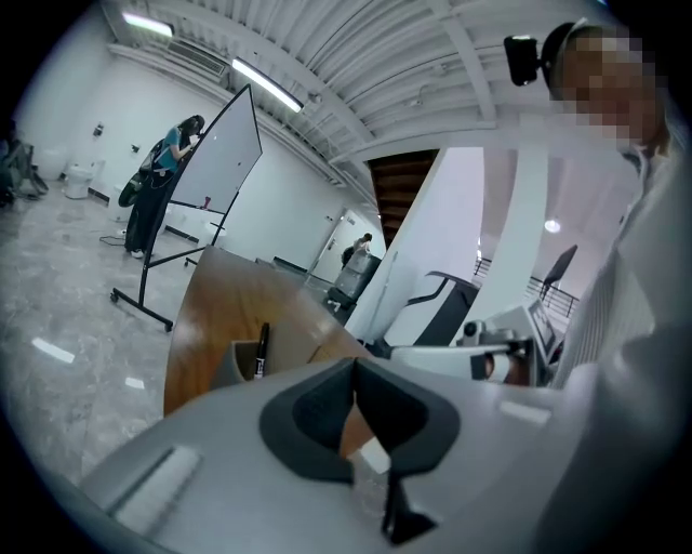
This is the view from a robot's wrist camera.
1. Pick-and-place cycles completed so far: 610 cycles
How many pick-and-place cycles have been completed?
610 cycles
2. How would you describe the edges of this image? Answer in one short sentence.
The wide fisheye view is strongly curved and fades to black at the corners.
3. Tell me the distance from the viewpoint to the black marker near column 261, row 351.
Approximately 0.20 m.
4. Can you tell me whether the pen holder near column 240, row 364 or the point at column 323, row 199 is closer to the camera?
The pen holder near column 240, row 364.
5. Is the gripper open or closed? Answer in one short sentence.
The gripper looks closed, with the tips of its black jaws meeting.
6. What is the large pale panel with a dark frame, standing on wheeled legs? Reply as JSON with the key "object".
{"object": "whiteboard"}
7. How far into the scene is the point at column 308, row 347, counting from the camera?
Approximately 0.18 m.
8. The point at column 415, row 246 is how far from the camera?
Approximately 1.49 m.
